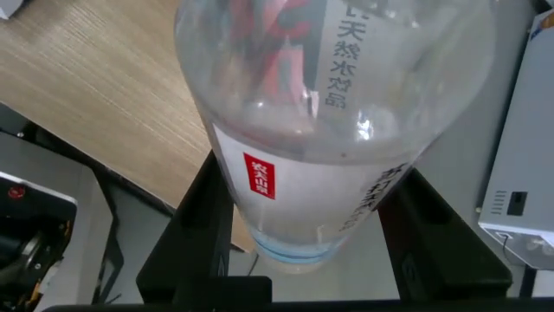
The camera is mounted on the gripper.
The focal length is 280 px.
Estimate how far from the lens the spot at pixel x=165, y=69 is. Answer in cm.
36.5 cm
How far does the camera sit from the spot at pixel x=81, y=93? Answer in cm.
32.3 cm
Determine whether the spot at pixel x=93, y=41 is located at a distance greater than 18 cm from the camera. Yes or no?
yes
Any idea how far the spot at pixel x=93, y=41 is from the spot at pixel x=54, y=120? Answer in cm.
10.6 cm
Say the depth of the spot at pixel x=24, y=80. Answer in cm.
30.6 cm
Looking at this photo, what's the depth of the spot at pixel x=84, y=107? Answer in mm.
321 mm
